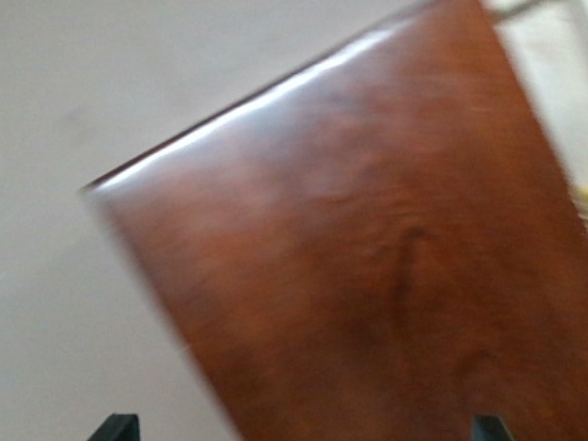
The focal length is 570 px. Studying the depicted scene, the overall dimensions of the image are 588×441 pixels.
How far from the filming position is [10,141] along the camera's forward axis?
0.544 meters

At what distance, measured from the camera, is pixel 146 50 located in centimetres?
52.8

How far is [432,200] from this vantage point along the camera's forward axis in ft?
1.080

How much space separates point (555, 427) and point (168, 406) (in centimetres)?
37.5

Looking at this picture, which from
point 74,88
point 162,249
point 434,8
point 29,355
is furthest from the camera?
point 29,355

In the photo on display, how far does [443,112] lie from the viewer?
0.322 meters

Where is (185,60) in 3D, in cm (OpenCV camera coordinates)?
(-9.9, -14.7, 52.8)

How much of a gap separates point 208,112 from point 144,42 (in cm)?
8.4

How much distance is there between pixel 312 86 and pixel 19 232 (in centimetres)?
36.7

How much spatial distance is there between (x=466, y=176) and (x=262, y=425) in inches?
7.76

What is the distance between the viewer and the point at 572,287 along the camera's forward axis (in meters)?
0.334

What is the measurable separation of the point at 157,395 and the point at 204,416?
5.1 centimetres

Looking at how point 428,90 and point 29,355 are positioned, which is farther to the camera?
point 29,355

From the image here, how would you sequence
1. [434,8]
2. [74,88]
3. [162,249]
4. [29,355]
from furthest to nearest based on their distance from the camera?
[29,355], [74,88], [162,249], [434,8]

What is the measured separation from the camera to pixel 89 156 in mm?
543

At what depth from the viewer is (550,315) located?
337mm

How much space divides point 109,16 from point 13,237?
0.227 meters

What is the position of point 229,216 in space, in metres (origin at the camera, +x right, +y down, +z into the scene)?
(-0.037, -0.003, 0.334)

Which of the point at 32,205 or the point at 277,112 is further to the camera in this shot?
the point at 32,205

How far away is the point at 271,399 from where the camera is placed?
13.74 inches

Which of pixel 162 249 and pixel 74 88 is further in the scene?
pixel 74 88

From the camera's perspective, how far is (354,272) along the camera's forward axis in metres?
0.337

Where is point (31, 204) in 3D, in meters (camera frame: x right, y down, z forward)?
(-0.247, -0.015, 0.551)
